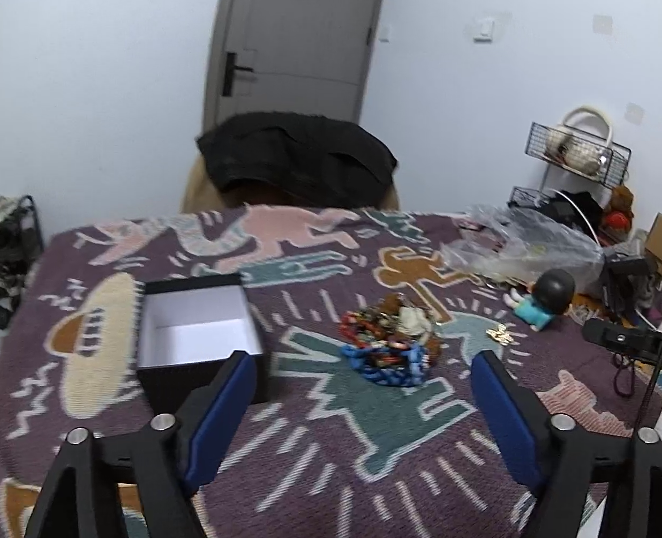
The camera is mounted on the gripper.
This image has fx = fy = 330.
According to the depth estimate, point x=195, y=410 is 81 mm from the camera.
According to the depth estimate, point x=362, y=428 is 254 mm from the camera.
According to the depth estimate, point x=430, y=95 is 1248 mm from the camera.
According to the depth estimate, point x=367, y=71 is 1669 mm from the camera.
